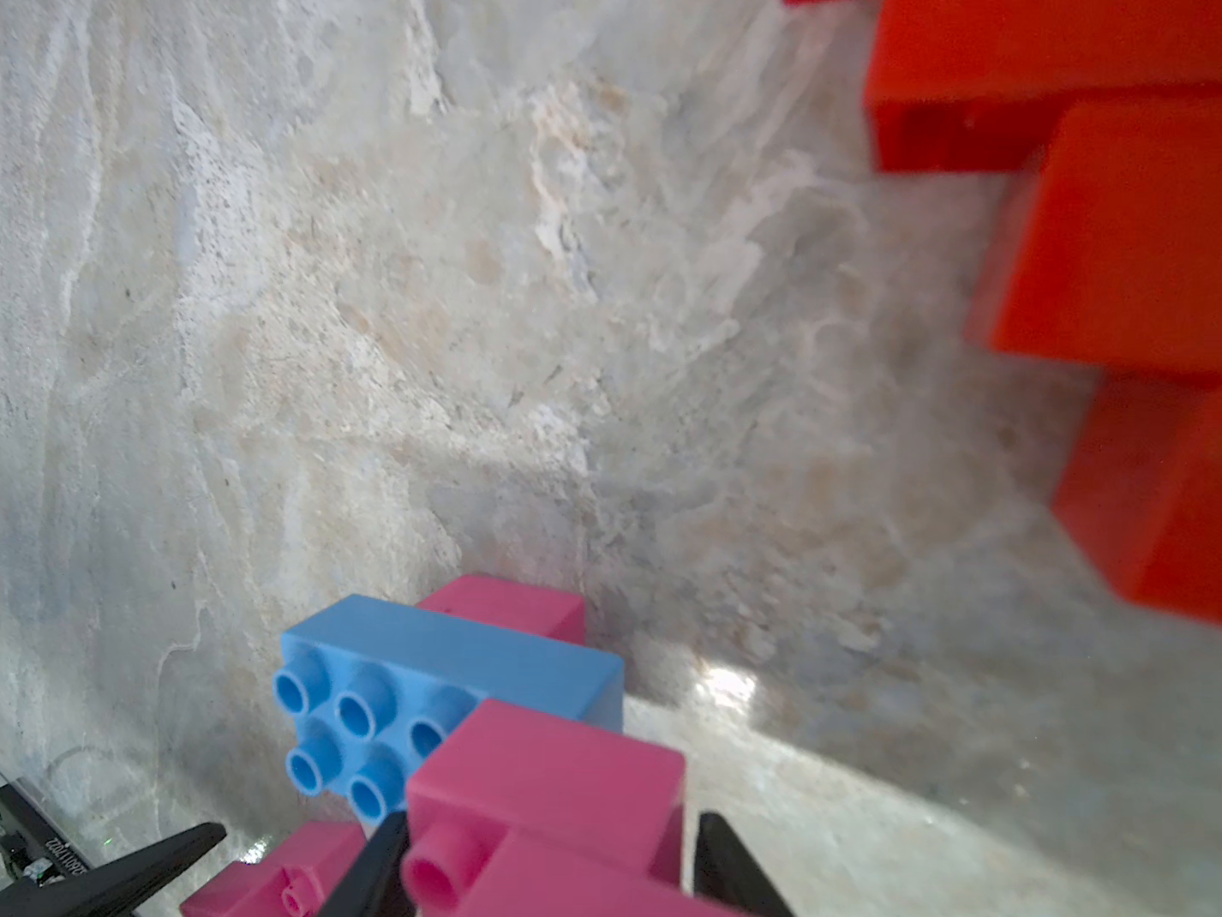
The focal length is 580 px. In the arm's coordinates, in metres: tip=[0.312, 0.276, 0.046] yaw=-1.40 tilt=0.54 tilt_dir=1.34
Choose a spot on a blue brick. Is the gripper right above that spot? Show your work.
Blue brick: at (392, 669)
Spot straight below the gripper: (645, 732)
Gap right in the picture: about -0.031 m
Gap up in the picture: about 0.024 m
Picture right, in the arm's axes = (cos(yaw), sin(yaw)) = (cos(-1.40), sin(-1.40)) = (0.170, -0.985)
Picture up, in the arm's axes = (-sin(yaw), cos(yaw)) = (0.985, 0.170)
Move = gap right * picture right + gap up * picture up = -0.031 * (0.170, -0.985) + 0.024 * (0.985, 0.170) = (0.018, 0.035) m
Goal = tip + move = (0.312, 0.276) + (0.018, 0.035) = (0.330, 0.311) m
Length of the move = sqrt(0.018^2 + 0.035^2) = 0.039 m
Lined up (within 0.02 m)? 0.039 >= 0.02, so no
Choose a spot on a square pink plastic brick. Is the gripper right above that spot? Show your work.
Square pink plastic brick: at (535, 773)
Spot straight below the gripper: (645, 732)
Gap right in the picture: about 0.003 m
Gap up in the picture: about 0.024 m, after correcting for the viewing angle (in raw pixels, the point is below the landing spot)
Picture right, in the arm's axes = (cos(yaw), sin(yaw)) = (cos(-1.40), sin(-1.40)) = (0.170, -0.985)
Picture up, in the arm's axes = (-sin(yaw), cos(yaw)) = (0.985, 0.170)
Move = gap right * picture right + gap up * picture up = 0.003 * (0.170, -0.985) + 0.024 * (0.985, 0.170) = (0.024, 0.001) m
Goal = tip + move = (0.312, 0.276) + (0.024, 0.001) = (0.336, 0.277) m
Length of the move = sqrt(0.024^2 + 0.001^2) = 0.024 m
Lined up (within 0.02 m)? 0.024 >= 0.02, so no
